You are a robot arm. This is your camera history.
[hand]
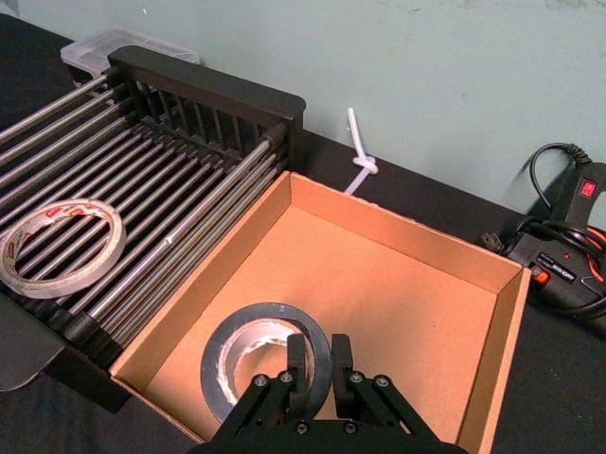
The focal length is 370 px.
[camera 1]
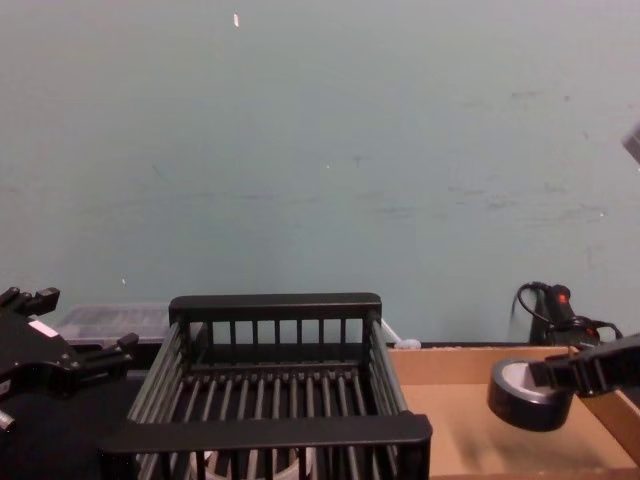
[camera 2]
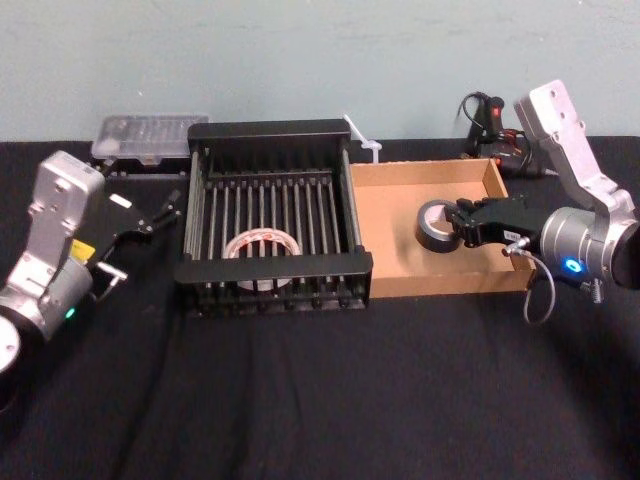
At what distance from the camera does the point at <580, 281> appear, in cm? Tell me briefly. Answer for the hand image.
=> I'd say 25.2 centimetres.
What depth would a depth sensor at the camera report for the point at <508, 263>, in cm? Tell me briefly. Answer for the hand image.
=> Looks like 25.8 centimetres.
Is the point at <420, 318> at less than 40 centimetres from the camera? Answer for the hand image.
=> yep
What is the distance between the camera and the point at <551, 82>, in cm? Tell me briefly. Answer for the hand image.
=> The camera is 26.3 centimetres from the point at <551, 82>.
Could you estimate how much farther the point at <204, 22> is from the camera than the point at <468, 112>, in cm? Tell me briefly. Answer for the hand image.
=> It's 9.9 centimetres deeper.
